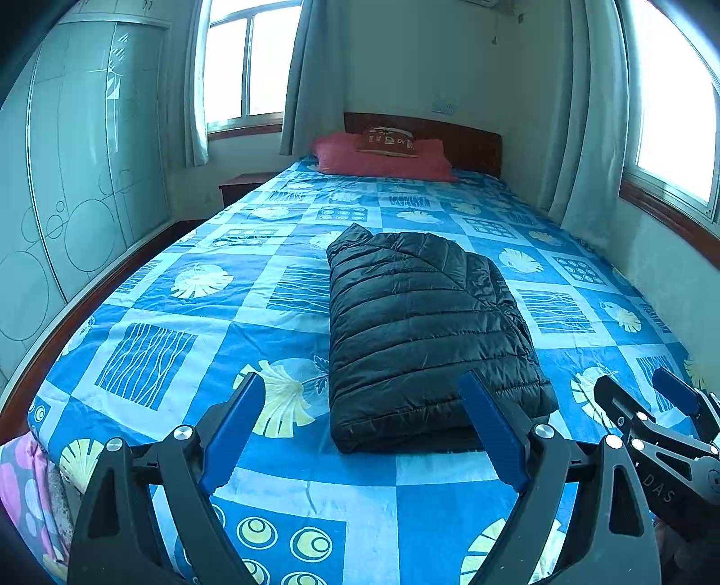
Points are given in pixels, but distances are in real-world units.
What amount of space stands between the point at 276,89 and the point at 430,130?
125.1 centimetres

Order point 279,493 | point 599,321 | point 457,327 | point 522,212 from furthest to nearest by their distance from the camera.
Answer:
point 522,212 → point 599,321 → point 457,327 → point 279,493

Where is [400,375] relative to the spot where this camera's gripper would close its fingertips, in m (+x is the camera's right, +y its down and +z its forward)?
(0.034, 0.033, 0.116)

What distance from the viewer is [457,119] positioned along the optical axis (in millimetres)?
1591

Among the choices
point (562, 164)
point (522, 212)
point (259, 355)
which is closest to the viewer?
point (259, 355)

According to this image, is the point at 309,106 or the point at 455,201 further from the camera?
the point at 309,106

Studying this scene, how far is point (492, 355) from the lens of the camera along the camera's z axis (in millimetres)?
253

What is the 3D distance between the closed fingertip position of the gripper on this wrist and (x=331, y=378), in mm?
171

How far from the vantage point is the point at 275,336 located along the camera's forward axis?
0.39 m

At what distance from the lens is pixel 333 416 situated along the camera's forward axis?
246 millimetres

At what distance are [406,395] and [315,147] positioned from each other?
71.09 inches

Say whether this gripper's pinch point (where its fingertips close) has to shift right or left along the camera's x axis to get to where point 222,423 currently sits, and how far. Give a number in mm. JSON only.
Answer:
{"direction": "left", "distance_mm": 45}

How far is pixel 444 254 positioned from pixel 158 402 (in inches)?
18.43

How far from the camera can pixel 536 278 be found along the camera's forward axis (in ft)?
1.93

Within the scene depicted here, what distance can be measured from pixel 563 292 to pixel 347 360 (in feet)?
1.87

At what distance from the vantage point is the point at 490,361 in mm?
247

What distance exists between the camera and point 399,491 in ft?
0.69

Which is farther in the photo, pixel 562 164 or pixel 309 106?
pixel 309 106

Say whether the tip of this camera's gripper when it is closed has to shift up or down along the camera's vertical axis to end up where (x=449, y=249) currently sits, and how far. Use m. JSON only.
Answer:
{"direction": "up", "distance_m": 0.121}

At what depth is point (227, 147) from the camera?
1.77 meters

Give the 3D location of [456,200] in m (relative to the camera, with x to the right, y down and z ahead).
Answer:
(0.405, -0.436, 1.094)

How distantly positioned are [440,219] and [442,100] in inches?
54.17

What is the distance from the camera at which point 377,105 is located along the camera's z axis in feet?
5.20

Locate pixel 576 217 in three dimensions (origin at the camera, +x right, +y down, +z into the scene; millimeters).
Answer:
(763, -302, 737)

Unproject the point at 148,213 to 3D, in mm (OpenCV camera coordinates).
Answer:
(-1878, -770, 1765)

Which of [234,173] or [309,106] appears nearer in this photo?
[309,106]

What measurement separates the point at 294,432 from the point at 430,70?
2.17m
